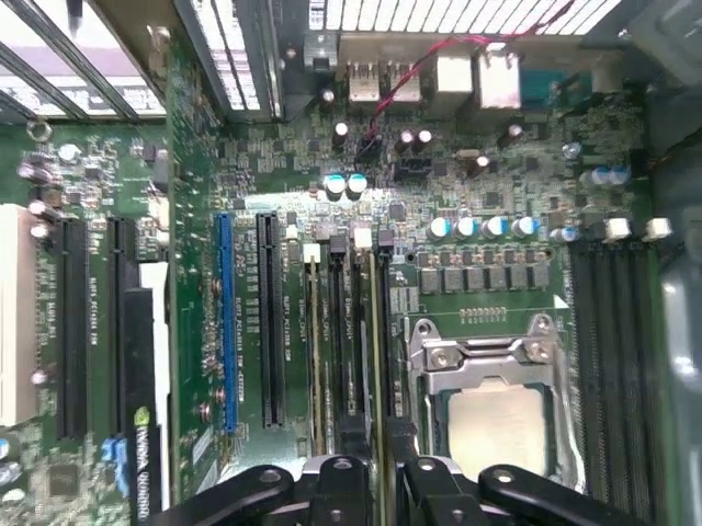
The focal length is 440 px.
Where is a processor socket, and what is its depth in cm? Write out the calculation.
Location: (500, 429)
Edges: (411, 409), (567, 401)
Span in pixels = √((567 − 411)² + (409 − 401)²) = 156 px
Physical span ≈ 7.3 cm
Depth = focal length × physical span ÷ span in pixels = 440 × 7.3 ÷ 156 = 20.6 cm
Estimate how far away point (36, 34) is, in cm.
12.8
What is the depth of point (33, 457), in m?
0.176
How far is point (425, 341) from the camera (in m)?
0.194
